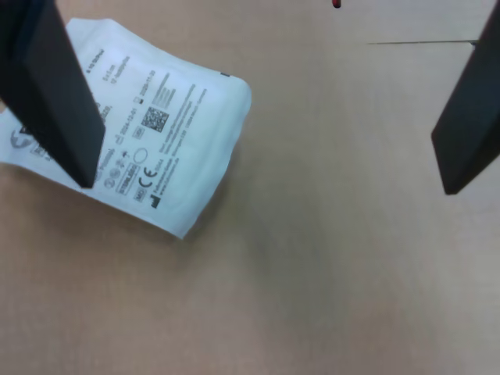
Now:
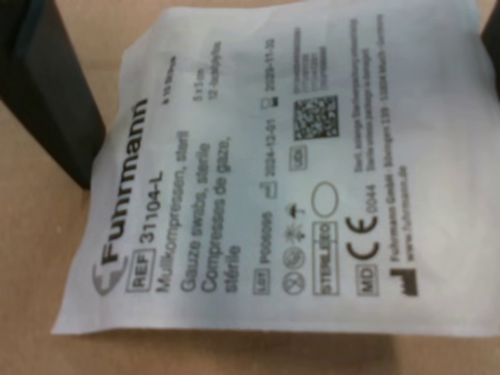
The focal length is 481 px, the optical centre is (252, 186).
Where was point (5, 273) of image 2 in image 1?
[12, 170]
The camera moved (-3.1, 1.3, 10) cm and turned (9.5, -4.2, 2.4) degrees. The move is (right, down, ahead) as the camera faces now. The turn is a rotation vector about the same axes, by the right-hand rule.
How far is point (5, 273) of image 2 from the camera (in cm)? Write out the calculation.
Same point in image 1: (12, 170)
Lens distortion: small
Corrected for the turn = (12, 170) rotated by (-9.5, 4.2, -2.4) degrees = (54, 259)
Parallax in x = 54 - 5 = 49 px
Pixels from centre = 54 - 252 = -198 px
Depth = (focal length * move right - pixels from centre * move ahead) / parallax = (481 * (-3.1) - (-198) * 10) / 49 = (-1491.1 - (-1980)) / 49 = 488.9 / 49 = 10.0 cm
